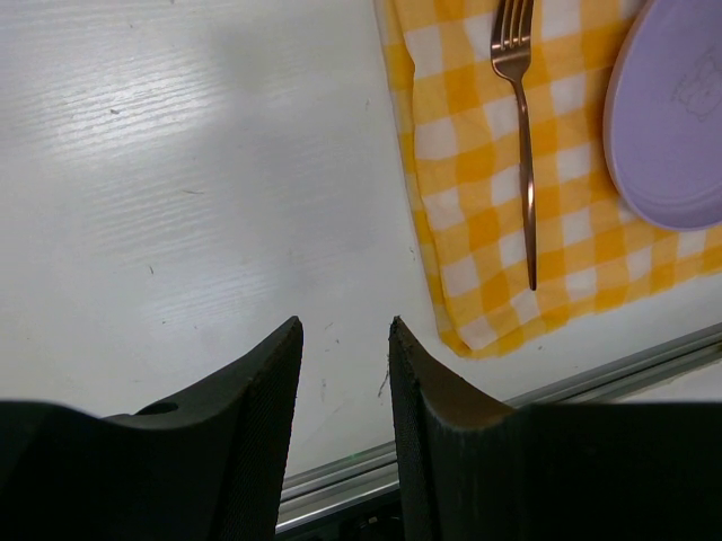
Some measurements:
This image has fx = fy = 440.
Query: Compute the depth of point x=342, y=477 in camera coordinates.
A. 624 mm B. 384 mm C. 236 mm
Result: B.
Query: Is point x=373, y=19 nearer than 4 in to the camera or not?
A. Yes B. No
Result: B.
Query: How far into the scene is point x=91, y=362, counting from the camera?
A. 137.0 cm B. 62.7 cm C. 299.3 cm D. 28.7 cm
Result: D.
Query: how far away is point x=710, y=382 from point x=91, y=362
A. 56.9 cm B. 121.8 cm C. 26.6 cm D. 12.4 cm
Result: A.
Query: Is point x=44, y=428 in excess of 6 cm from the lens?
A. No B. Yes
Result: A.
